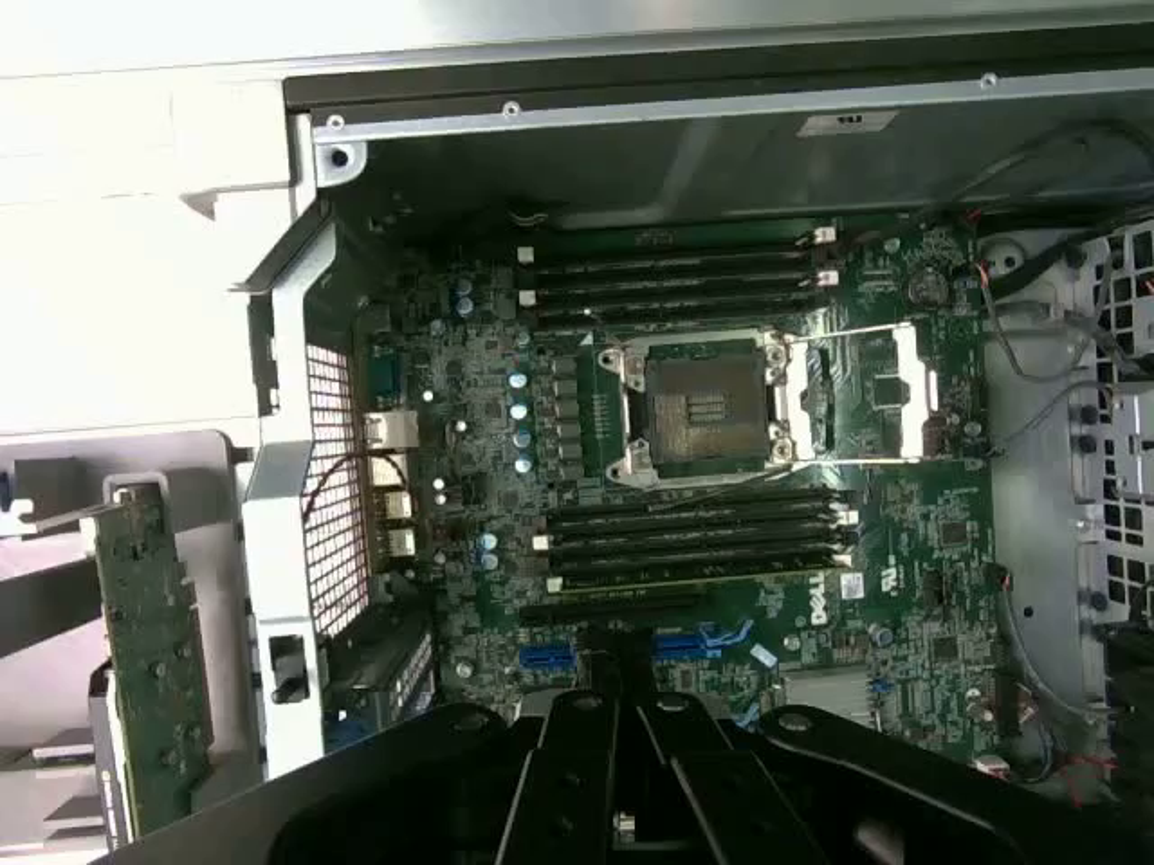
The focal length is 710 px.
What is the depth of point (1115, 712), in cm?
31.5
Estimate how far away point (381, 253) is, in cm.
27.4
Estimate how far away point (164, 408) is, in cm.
36.6
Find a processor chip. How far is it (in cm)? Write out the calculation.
Position in the image: (704, 400)
Endpoints: (648, 410), (765, 401)
Span in the image = sqrt((765 - 648)**2 + (410 - 401)**2) = 117 px
True span ~ 5.8 cm
Distance from the camera = focal length * true span / span in the image = 710 * 5.8 / 117 = 35.2 cm
